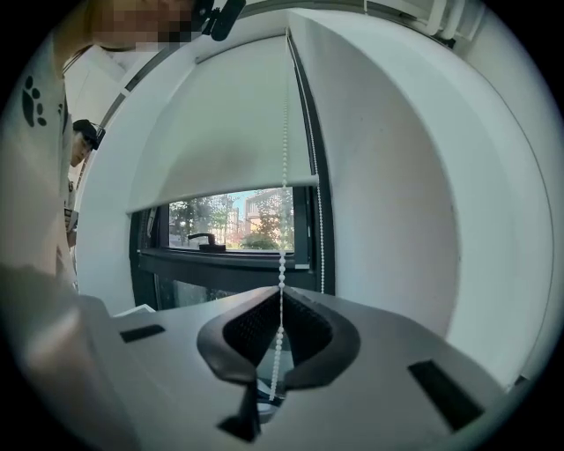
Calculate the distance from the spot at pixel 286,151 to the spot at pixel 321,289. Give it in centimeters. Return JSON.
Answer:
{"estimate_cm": 30.3}
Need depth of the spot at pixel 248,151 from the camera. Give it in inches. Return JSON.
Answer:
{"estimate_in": 11.6}
